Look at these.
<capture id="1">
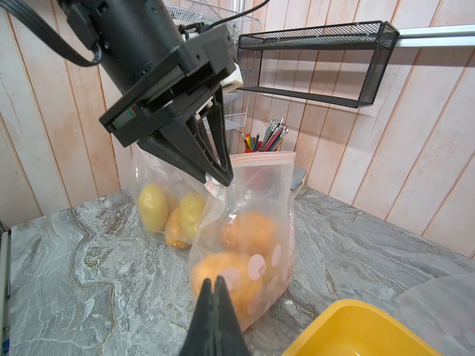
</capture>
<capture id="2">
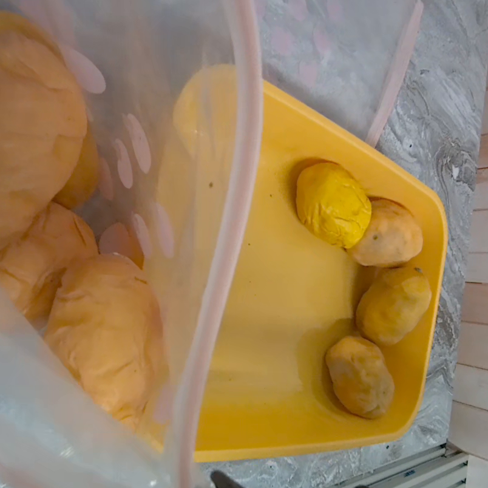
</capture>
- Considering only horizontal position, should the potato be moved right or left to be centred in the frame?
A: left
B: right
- A
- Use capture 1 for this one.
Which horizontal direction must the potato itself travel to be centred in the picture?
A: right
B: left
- A
